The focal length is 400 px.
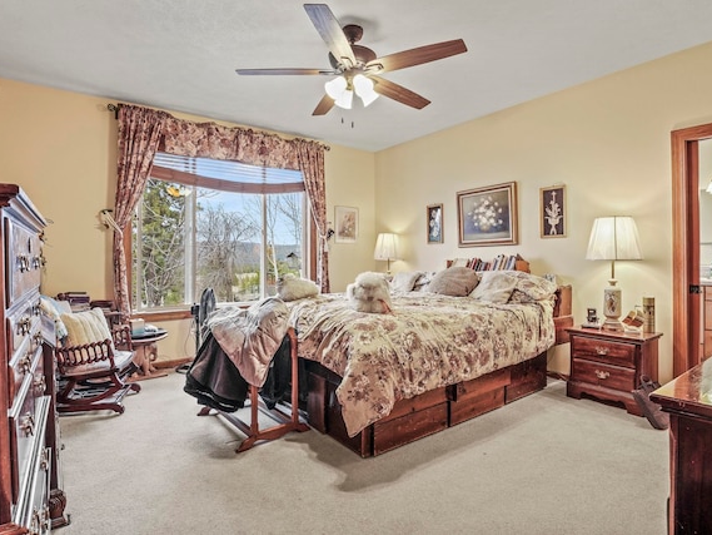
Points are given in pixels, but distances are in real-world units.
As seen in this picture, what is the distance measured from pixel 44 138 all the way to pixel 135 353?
2.22 m

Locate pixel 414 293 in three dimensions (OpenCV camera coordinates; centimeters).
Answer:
(62, 28, 424)

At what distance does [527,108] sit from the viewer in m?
4.23

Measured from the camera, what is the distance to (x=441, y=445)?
8.36 ft

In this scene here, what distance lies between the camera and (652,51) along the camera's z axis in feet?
10.5

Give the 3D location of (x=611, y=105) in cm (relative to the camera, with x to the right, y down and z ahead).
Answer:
(230, -146, 362)

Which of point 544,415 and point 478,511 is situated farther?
point 544,415

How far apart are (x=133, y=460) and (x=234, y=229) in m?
3.10

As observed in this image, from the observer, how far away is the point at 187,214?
4.64m

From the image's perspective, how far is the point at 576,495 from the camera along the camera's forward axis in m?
2.00

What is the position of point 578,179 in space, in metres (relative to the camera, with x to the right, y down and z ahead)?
(2.15, -0.84, 3.86)

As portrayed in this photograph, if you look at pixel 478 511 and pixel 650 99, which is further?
pixel 650 99

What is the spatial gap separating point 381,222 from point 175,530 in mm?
4903

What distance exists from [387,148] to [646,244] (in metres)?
3.61

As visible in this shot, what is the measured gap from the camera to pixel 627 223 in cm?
333

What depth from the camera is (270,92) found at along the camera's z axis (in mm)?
3883

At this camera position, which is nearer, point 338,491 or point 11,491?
point 11,491

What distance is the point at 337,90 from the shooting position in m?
2.84

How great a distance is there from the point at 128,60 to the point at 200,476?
321cm

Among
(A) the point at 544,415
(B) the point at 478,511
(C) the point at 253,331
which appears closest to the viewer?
(B) the point at 478,511

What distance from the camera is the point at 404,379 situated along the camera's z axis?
241 cm

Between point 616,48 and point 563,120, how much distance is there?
85 centimetres

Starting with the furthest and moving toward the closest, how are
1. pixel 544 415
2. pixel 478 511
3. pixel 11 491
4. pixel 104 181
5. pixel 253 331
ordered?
pixel 104 181 > pixel 544 415 > pixel 253 331 > pixel 478 511 > pixel 11 491
